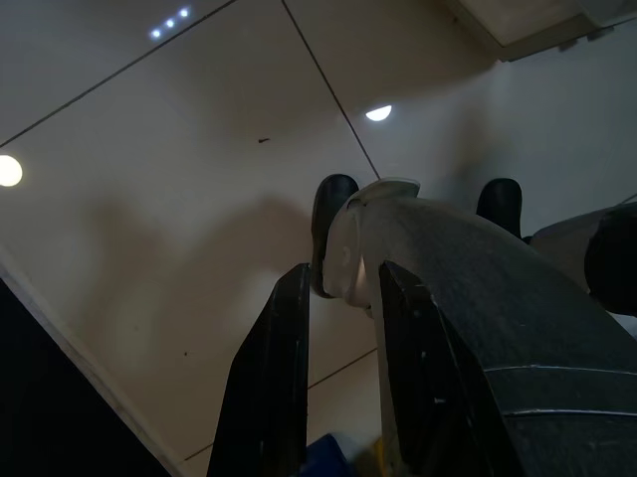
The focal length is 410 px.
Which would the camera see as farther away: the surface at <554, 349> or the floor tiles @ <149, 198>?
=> The floor tiles @ <149, 198>
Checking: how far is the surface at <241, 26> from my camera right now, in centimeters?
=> 54.7 centimeters
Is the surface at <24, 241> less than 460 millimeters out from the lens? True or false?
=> False
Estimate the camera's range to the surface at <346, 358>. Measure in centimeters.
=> 64.0 centimeters
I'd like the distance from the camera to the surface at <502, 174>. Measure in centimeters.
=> 60.4 centimeters
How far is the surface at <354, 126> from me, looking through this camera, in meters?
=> 0.581 meters
